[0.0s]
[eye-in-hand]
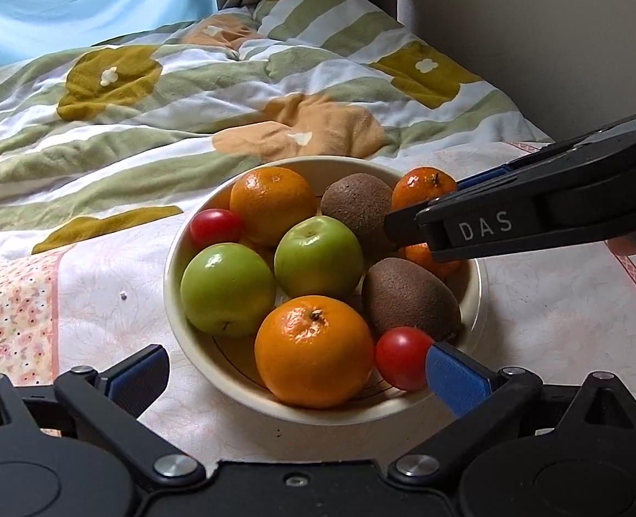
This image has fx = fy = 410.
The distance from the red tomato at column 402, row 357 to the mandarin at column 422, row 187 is 8.5 cm.
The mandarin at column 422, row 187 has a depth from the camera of 19.9 cm.
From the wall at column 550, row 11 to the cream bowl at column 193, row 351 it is 101.8 cm.
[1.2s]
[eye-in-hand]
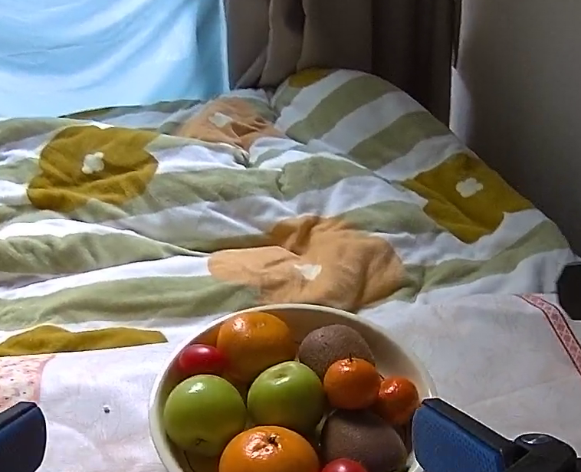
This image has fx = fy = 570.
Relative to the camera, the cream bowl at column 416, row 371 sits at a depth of 41.0 cm.
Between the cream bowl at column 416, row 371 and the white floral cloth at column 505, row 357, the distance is 11.0 cm.
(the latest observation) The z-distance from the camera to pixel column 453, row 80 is 153.0 cm.
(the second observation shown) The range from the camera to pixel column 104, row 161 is 102.6 cm.
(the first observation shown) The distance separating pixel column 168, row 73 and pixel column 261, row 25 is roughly 43.3 cm.
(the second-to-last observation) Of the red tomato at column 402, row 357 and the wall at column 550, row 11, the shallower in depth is the red tomato.
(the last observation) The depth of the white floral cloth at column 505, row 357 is 46.7 cm.
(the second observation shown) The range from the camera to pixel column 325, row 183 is 99.3 cm.
